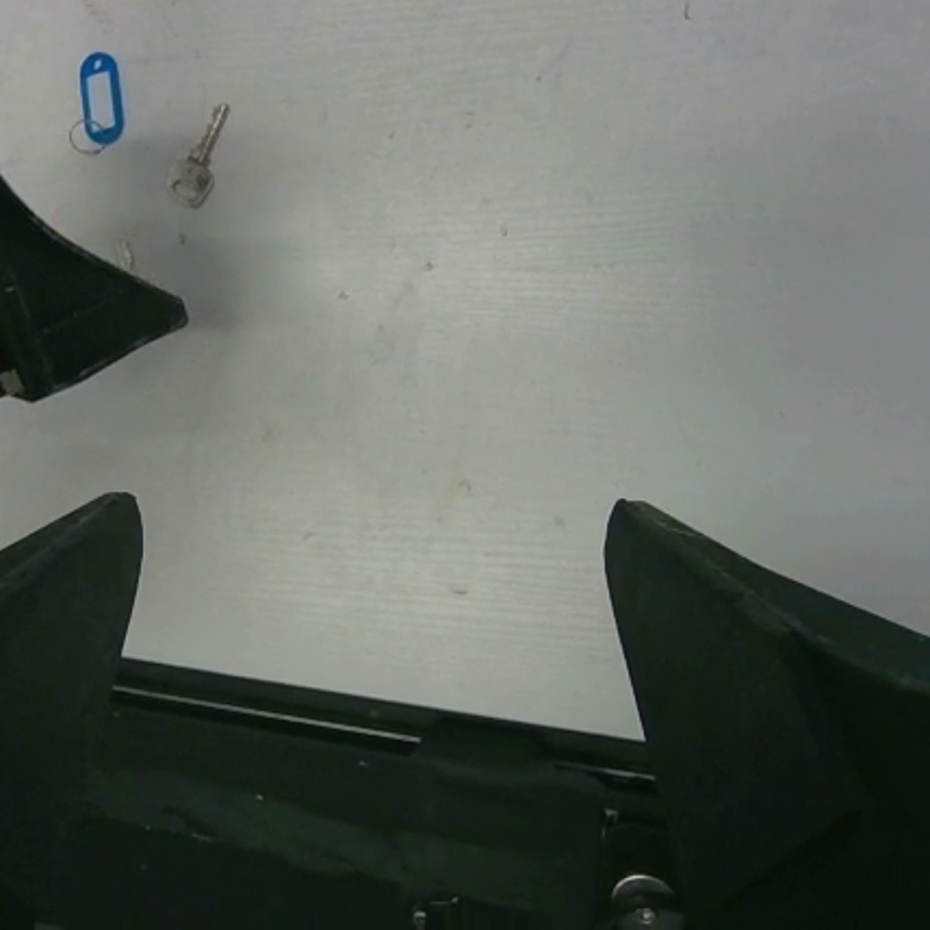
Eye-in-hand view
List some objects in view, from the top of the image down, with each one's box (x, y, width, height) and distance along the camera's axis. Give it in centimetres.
- blue key tag: [80, 52, 46, 93], 44.7 cm
- metal key: [169, 104, 61, 104], 43.2 cm

